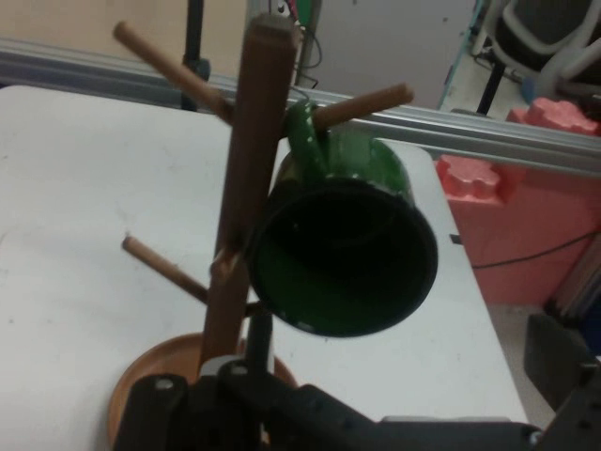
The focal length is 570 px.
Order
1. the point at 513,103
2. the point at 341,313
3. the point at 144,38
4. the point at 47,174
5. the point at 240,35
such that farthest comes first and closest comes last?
1. the point at 513,103
2. the point at 240,35
3. the point at 47,174
4. the point at 341,313
5. the point at 144,38

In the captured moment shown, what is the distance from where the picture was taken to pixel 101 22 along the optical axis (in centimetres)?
107.1

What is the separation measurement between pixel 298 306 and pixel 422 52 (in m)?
1.002

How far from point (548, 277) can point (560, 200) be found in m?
0.247

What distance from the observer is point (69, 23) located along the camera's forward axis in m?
1.065

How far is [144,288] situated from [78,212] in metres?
0.132

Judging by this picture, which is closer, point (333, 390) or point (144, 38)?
point (144, 38)

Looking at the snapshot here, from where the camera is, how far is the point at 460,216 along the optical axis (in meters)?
1.257

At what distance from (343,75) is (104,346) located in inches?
34.04

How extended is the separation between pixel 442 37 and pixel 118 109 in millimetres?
693

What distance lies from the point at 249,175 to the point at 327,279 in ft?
0.277

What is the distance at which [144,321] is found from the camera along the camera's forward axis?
51.2 centimetres

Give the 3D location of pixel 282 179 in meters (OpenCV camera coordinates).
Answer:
(-0.009, -0.022, 0.272)

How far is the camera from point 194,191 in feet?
2.206

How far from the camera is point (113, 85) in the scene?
0.955m

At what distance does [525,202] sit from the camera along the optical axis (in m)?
1.246

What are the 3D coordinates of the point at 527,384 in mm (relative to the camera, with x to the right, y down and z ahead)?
(507, 360, 1287)

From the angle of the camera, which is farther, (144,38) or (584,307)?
(584,307)

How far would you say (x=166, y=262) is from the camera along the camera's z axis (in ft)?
1.119

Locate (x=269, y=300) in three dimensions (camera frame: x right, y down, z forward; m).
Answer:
(-0.016, 0.038, 0.282)

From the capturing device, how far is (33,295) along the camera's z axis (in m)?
0.512

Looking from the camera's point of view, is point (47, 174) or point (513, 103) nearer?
point (47, 174)

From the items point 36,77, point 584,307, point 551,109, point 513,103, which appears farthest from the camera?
point 513,103
